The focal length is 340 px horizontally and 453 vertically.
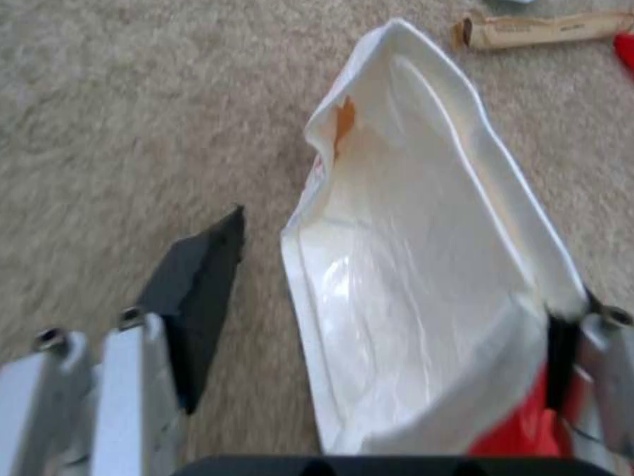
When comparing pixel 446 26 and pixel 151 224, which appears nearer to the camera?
pixel 151 224

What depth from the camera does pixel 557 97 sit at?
0.756 feet

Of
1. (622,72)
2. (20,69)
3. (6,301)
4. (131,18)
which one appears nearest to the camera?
(6,301)

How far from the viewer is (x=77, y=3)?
0.437ft

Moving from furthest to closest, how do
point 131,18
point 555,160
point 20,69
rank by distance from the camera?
point 555,160 > point 131,18 > point 20,69

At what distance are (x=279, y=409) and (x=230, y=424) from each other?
1.5 cm

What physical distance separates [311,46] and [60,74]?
0.339 ft

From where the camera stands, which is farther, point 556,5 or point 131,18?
point 556,5

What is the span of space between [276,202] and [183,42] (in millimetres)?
67

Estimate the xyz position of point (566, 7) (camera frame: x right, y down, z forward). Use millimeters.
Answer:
(220, -152, 289)

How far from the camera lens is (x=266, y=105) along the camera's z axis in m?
0.145

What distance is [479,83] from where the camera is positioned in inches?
8.11

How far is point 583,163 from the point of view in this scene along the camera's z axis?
21.2cm

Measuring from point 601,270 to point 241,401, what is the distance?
7.66 inches

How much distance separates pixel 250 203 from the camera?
128 mm

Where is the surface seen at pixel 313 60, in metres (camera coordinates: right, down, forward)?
(-0.002, -0.065, 0.164)

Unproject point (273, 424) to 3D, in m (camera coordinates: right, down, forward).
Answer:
(-0.013, 0.043, 0.105)

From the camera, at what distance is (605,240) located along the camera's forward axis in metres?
0.190

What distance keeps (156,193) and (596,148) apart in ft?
0.883

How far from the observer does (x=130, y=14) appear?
0.457ft

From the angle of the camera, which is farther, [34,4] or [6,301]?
[34,4]

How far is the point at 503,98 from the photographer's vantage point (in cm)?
20.9

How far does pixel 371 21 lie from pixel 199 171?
0.124 metres
